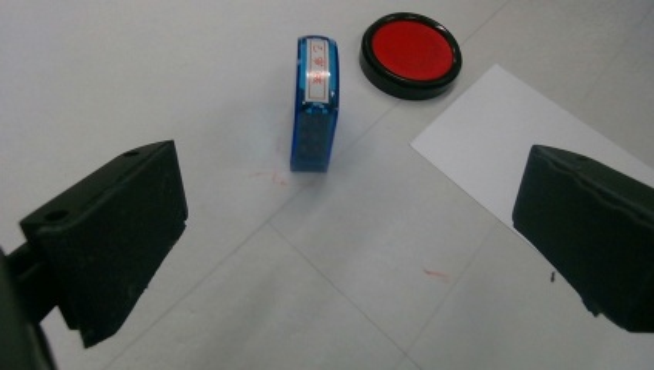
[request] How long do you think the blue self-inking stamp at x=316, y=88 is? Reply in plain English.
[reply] I make the blue self-inking stamp at x=316, y=88 about 0.067 metres.
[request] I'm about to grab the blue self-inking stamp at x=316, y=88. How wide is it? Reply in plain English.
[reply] Around 0.019 metres, I'd say.
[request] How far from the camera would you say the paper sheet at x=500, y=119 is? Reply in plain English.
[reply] Looks like 0.220 metres.
